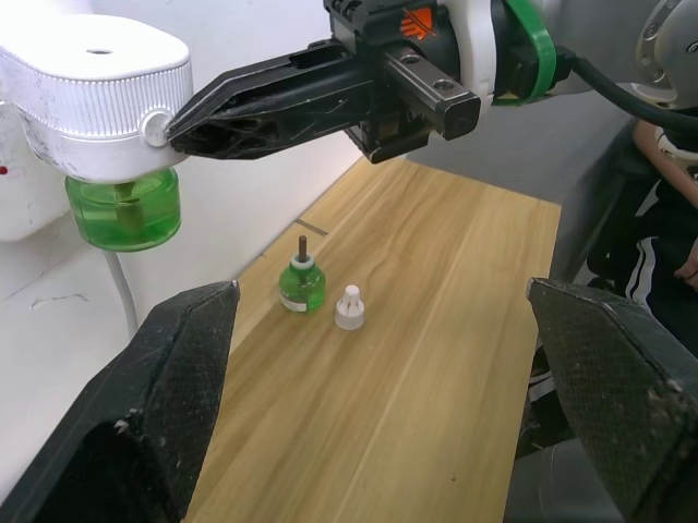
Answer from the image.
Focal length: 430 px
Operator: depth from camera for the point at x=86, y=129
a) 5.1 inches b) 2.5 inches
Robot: a)
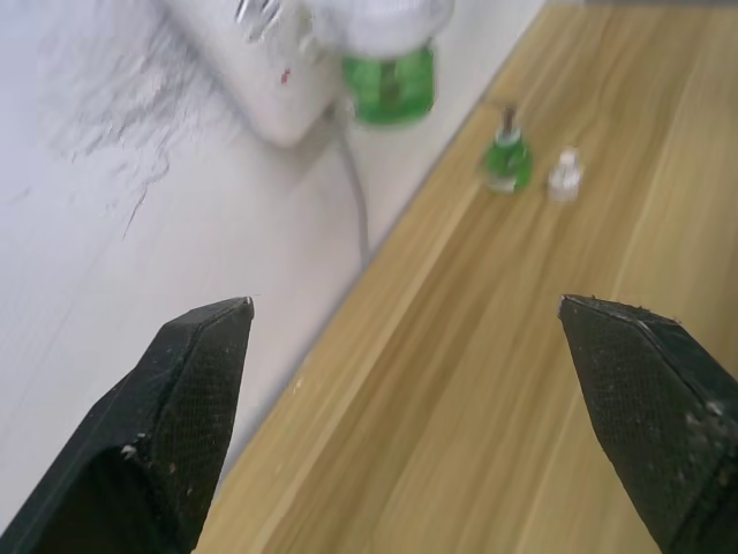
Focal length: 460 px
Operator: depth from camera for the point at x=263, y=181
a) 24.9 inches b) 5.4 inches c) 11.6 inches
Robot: c)
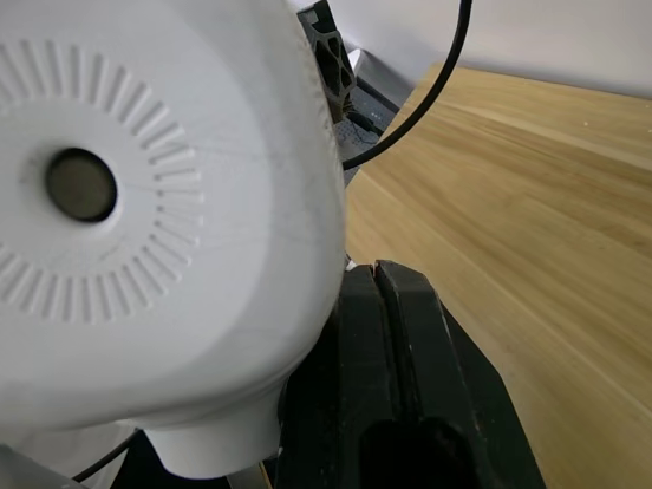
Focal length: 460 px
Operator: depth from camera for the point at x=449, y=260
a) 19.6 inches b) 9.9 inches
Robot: a)
